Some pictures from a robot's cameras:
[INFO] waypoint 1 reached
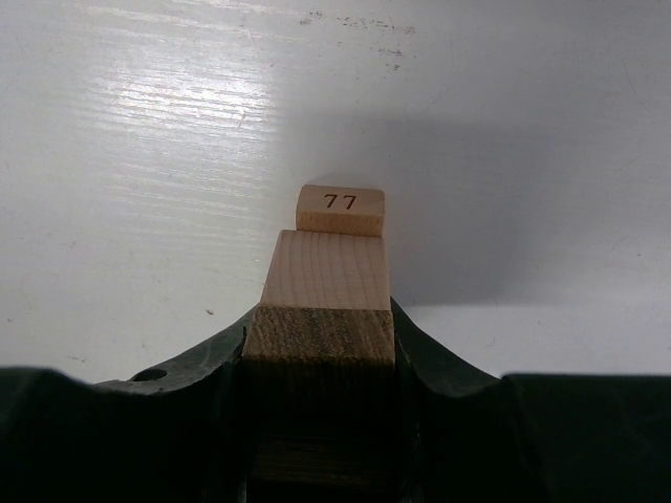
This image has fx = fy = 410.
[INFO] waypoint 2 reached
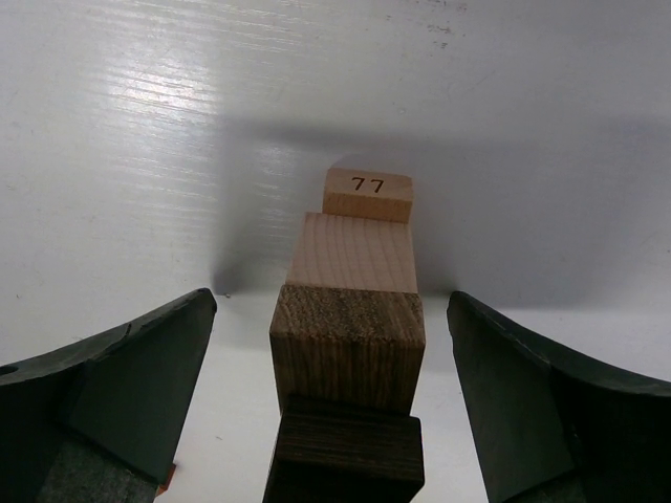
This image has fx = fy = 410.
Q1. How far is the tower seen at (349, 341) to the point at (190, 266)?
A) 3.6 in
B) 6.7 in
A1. A

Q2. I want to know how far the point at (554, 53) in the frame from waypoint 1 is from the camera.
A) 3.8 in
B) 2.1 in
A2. A

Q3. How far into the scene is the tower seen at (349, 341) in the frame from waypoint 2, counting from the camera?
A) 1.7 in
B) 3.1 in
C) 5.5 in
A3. B

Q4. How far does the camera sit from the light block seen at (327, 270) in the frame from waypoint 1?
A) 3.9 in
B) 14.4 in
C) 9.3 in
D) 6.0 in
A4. A

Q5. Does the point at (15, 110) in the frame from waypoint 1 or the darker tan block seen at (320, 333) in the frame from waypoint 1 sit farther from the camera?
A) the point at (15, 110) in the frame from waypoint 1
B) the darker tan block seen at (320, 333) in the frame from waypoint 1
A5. A

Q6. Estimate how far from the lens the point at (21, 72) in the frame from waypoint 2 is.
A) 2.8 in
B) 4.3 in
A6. B

